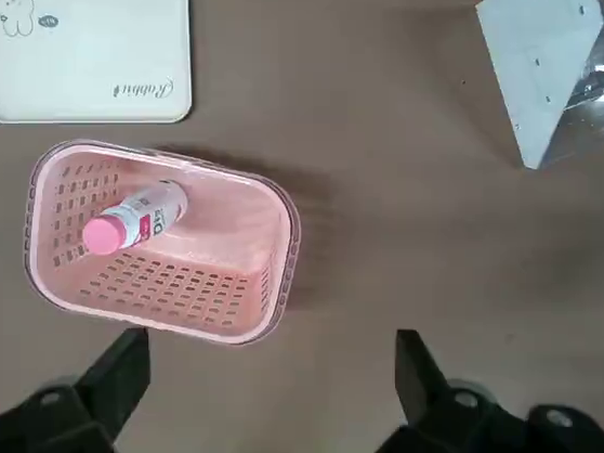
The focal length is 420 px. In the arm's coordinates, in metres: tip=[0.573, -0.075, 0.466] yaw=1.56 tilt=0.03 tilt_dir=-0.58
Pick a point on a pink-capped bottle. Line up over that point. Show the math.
Pink-capped bottle: at (140, 217)
Going straight down, the gripper lands at: (301, 185)
Offset right in the picture ≈ -0.175 m
Offset up in the picture ≈ -0.015 m
Picture right, in the arm's axes = (cos(yaw), sin(yaw)) = (cos(1.56), sin(1.56)) = (0.011, 1.000)
Picture up, in the arm's axes = (-sin(yaw), cos(yaw)) = (-1.000, 0.011)
Move = offset right × picture right + offset up × picture up = -0.175 × (0.011, 1.000) + (-0.015) × (-1.000, 0.011) = (0.013, -0.175) m
Goal = tip + move = (0.573, -0.075) + (0.013, -0.175) = (0.586, -0.250) m
Distance to move = √(0.013² + (-0.175)²) = 0.175 m
Lined up before the move (within 0.02 m)? 0.175 ≥ 0.02, so no
